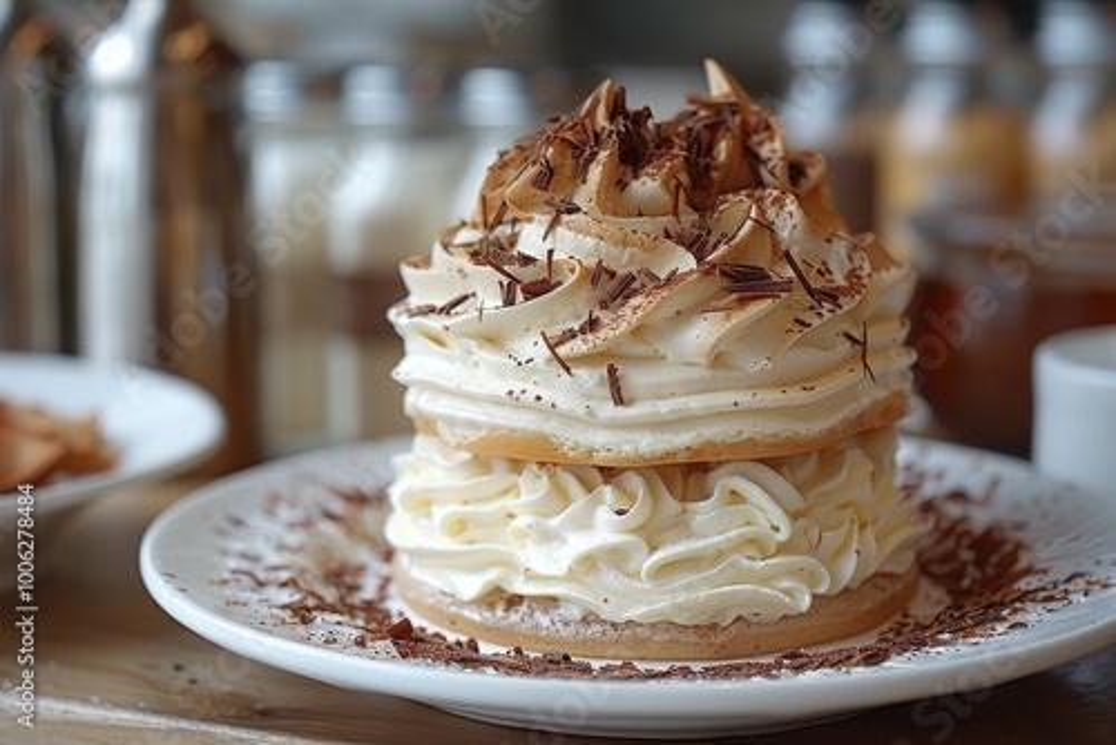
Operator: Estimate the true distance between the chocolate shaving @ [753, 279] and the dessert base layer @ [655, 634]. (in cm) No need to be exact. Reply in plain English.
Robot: It comes to 6 cm.
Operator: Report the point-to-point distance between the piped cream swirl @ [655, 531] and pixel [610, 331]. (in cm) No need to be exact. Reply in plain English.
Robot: ~4 cm
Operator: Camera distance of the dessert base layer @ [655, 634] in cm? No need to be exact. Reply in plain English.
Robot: The dessert base layer @ [655, 634] sits about 42 cm away.
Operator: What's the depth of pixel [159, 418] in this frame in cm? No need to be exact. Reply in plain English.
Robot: About 54 cm from the camera.
